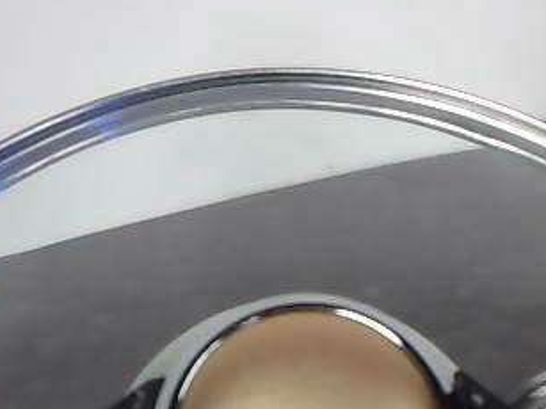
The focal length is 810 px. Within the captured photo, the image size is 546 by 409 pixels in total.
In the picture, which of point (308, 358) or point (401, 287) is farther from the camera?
point (401, 287)

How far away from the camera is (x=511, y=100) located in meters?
0.848

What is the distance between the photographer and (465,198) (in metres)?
0.799

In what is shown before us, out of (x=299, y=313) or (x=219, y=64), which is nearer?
(x=299, y=313)

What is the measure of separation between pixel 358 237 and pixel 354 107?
59.2cm

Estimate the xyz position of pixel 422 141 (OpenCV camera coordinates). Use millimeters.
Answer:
(162, -69, 874)

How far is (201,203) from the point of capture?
89.2 cm

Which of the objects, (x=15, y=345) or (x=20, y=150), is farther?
(x=15, y=345)

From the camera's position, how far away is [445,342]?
629 millimetres

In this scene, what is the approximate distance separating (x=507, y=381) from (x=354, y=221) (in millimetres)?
268

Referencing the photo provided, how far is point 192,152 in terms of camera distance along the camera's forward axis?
858 millimetres

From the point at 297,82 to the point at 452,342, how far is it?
0.472 m

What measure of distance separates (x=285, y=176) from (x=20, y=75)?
28.7 cm

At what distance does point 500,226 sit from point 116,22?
16.01 inches

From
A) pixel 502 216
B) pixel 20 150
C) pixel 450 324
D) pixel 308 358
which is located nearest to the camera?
pixel 308 358

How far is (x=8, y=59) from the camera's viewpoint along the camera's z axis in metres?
0.769

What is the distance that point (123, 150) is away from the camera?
2.789 feet

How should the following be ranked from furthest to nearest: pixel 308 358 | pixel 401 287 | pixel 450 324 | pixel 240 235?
pixel 240 235, pixel 401 287, pixel 450 324, pixel 308 358

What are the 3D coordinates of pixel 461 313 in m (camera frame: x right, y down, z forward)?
(0.155, 0.090, 0.654)

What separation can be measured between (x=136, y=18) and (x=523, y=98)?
1.327 ft

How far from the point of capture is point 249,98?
0.194m

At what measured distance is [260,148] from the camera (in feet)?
2.832

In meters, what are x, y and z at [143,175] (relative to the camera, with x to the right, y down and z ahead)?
(-0.138, -0.031, 0.867)
